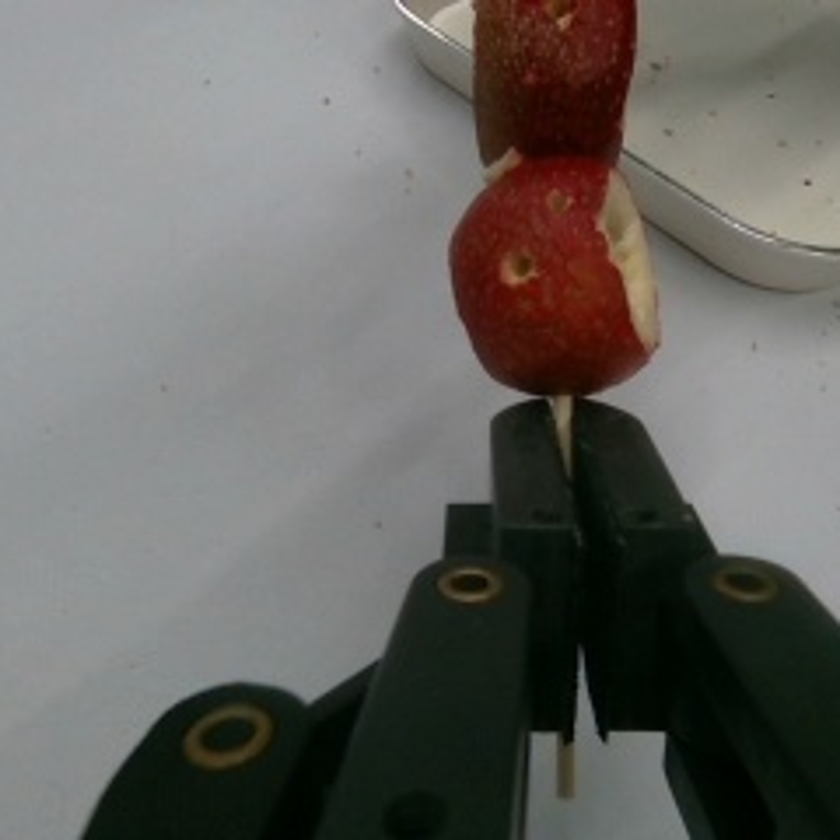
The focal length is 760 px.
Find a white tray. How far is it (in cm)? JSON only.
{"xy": [838, 113], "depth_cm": 19.9}
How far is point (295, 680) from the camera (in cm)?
11.7
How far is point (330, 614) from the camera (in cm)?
12.4
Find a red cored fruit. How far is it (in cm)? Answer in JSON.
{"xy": [547, 253], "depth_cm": 7.5}
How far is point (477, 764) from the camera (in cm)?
5.0
